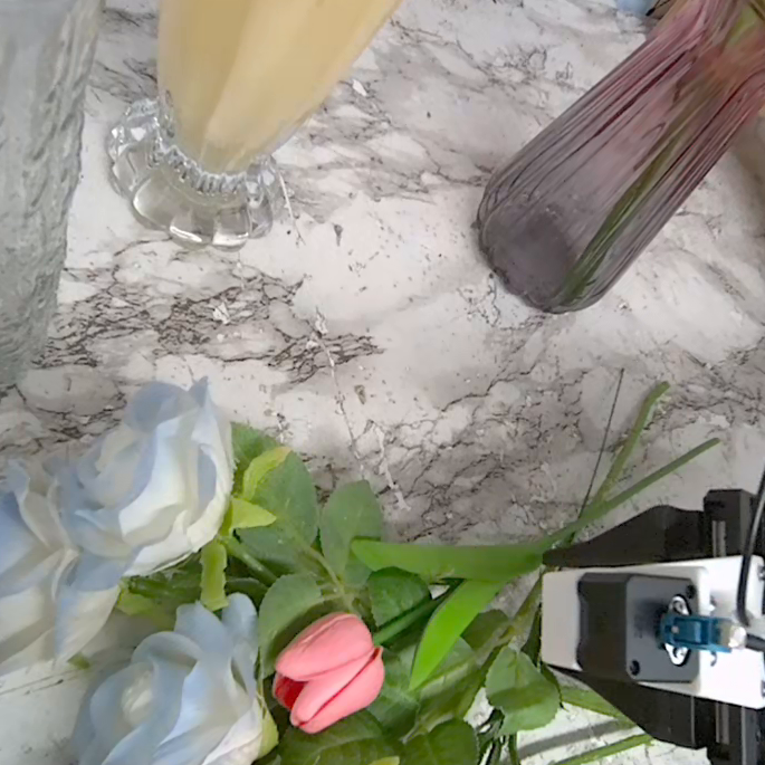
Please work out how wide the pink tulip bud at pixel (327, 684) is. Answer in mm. Best guess: 38 millimeters.
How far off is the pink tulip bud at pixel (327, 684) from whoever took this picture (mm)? That's 262 millimeters.
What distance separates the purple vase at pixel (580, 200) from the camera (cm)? The purple vase at pixel (580, 200) sits about 41.3 centimeters away.
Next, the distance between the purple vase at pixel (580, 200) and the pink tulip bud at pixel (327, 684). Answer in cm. Roughly 27.8 centimeters.
